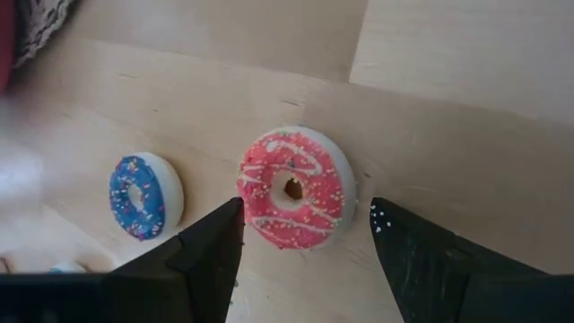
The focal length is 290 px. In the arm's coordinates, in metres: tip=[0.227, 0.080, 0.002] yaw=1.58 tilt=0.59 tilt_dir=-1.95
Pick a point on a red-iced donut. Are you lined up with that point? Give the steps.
Red-iced donut: pixel (294, 187)
Going straight down, the gripper lands at: (313, 210)
Gap right in the picture ≈ -0.010 m
Gap up in the picture ≈ 0.007 m
Picture right, in the arm's axes = (cos(yaw), sin(yaw)) = (cos(1.58), sin(1.58)) = (-0.009, 1.000)
Picture up, in the arm's axes = (-sin(yaw), cos(yaw)) = (-1.000, -0.009)
Move = gap right × picture right + gap up × picture up = -0.010 × (-0.009, 1.000) + 0.007 × (-1.000, -0.009) = (-0.007, -0.010) m
Target = tip + move = (0.227, 0.080) + (-0.007, -0.010) = (0.220, 0.070) m
Length of the move = √((-0.007)² + (-0.010)²) = 0.012 m
Lined up (within 0.02 m)? 0.012 < 0.02, so yes
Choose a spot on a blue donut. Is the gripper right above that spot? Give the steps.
Blue donut: pixel (143, 195)
Going straight down, the gripper lands at: (313, 210)
Gap right in the picture ≈ -0.092 m
Gap up in the picture ≈ -0.005 m, ignoring height (the point only appears above the landing spot because of the viewpoint)
Picture right, in the arm's axes = (cos(yaw), sin(yaw)) = (cos(1.58), sin(1.58)) = (-0.009, 1.000)
Picture up, in the arm's axes = (-sin(yaw), cos(yaw)) = (-1.000, -0.009)
Move = gap right × picture right + gap up × picture up = -0.092 × (-0.009, 1.000) + (-0.005) × (-1.000, -0.009) = (0.006, -0.092) m
Target = tip + move = (0.227, 0.080) + (0.006, -0.092) = (0.233, -0.012) m
Length of the move = √(0.006² + (-0.092)²) = 0.092 m
Lined up (within 0.02 m)? 0.092 ≥ 0.02, so no
